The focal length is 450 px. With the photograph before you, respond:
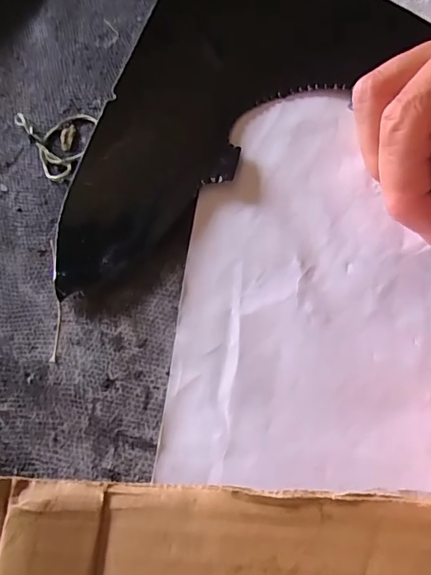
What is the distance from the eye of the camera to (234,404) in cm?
15.5

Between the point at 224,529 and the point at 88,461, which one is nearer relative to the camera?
the point at 224,529

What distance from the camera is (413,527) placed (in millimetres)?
133

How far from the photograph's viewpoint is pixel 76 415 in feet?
0.527

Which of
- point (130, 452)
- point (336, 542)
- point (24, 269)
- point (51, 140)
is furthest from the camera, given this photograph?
point (51, 140)

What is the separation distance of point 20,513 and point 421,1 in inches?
10.51

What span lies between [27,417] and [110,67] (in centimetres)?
16.1

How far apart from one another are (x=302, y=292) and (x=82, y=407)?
9.0cm

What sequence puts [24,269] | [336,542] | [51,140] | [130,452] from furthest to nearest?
[51,140], [24,269], [130,452], [336,542]

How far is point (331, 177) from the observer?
0.185 metres

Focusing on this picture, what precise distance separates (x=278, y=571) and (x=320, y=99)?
0.590 ft

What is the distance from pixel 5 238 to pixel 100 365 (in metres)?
0.071

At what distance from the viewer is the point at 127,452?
155mm

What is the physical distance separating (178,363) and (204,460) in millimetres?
34

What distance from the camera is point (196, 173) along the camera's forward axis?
185 mm

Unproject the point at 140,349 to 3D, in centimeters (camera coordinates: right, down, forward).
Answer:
(-2.7, 2.3, 16.7)

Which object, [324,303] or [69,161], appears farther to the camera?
[69,161]

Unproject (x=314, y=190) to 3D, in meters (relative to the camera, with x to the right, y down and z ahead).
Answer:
(0.040, -0.039, 0.183)

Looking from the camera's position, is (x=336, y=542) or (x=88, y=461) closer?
(x=336, y=542)

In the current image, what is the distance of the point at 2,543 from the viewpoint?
0.133 metres

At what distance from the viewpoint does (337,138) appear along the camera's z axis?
190mm

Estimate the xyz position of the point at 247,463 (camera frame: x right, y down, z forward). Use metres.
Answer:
(0.010, 0.058, 0.149)

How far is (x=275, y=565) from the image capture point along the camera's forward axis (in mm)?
131
